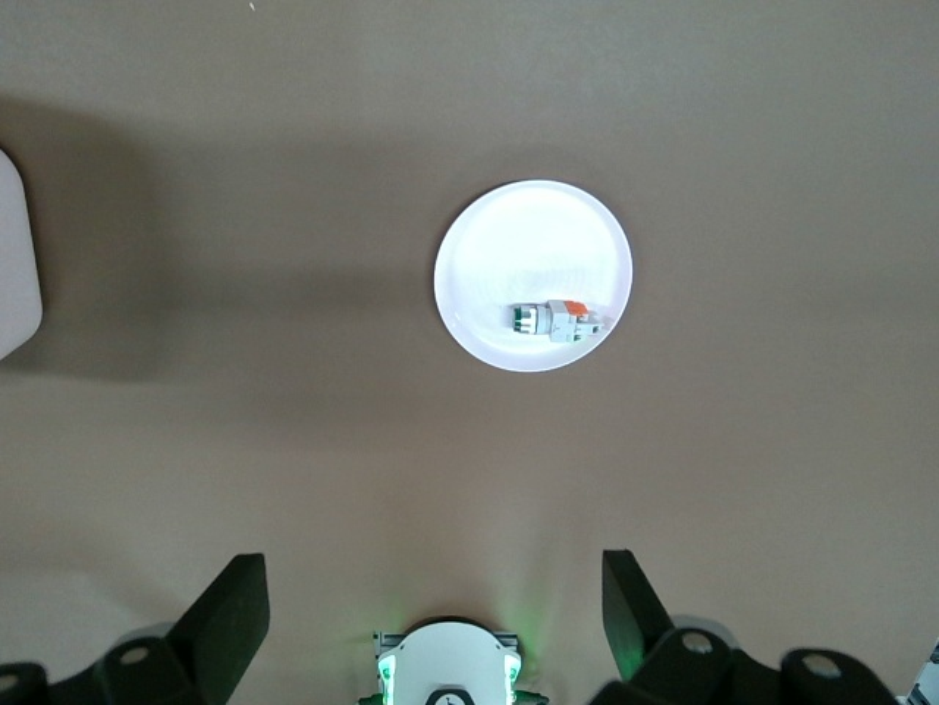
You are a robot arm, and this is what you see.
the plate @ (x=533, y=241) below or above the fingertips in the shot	above
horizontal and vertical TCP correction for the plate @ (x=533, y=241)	right by 7 centimeters / up by 12 centimeters
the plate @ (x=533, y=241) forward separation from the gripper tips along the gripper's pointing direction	38 centimeters
